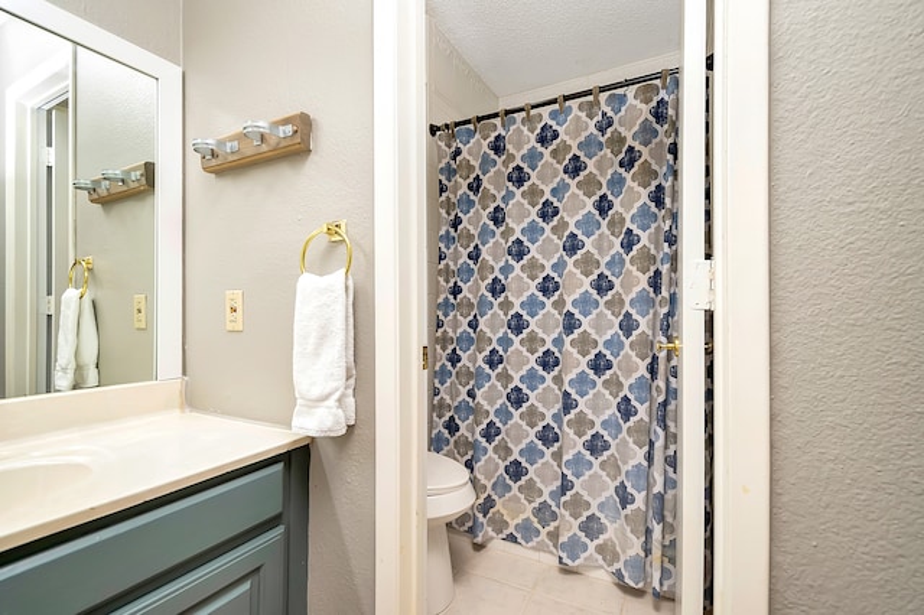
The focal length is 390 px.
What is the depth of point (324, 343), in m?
0.91
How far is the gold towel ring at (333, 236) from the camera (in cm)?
97.5
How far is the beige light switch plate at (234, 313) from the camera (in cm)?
114.9
